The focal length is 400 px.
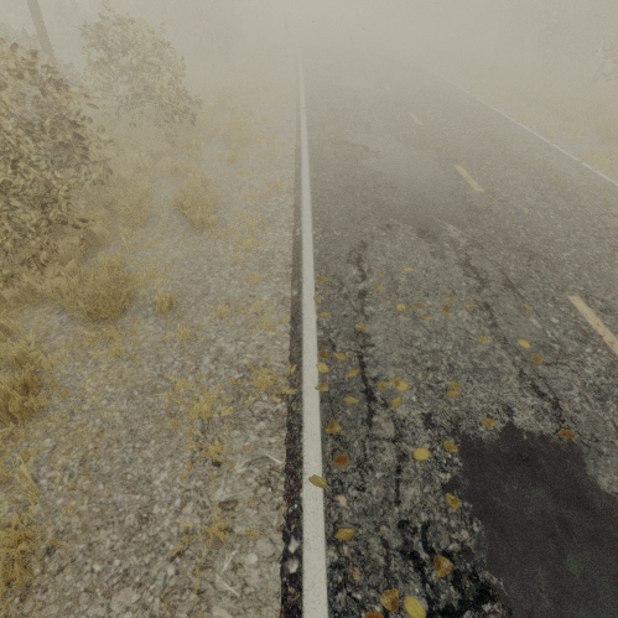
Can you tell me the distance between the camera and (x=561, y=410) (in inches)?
165

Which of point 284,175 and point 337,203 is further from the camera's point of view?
point 284,175

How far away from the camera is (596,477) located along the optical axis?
12.0 ft

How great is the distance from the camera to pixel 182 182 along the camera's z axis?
8550mm

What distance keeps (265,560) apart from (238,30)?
100 feet

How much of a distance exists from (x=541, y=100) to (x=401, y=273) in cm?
1495

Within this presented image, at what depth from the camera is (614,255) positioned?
21.6ft

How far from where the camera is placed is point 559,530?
3333 millimetres

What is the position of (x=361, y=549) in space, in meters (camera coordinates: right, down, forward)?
(0.38, 1.81, 3.19)

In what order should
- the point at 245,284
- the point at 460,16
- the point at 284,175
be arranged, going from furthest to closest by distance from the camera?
1. the point at 460,16
2. the point at 284,175
3. the point at 245,284

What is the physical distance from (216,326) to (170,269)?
5.08 feet

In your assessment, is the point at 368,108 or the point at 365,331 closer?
the point at 365,331

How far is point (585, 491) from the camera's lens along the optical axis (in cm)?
357

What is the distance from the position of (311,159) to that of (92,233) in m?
5.44

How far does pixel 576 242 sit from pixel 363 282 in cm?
399

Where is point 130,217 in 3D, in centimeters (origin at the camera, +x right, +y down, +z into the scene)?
(-328, -170, 702)

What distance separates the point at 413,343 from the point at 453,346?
18.6 inches

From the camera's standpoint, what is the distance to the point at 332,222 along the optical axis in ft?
23.3

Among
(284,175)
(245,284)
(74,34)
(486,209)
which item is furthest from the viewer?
(74,34)

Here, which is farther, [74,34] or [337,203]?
[74,34]

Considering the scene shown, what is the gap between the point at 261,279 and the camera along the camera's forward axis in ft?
19.4

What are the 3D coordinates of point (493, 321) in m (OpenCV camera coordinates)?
(2.32, 0.13, 5.16)

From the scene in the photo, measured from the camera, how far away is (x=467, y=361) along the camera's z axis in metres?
4.64
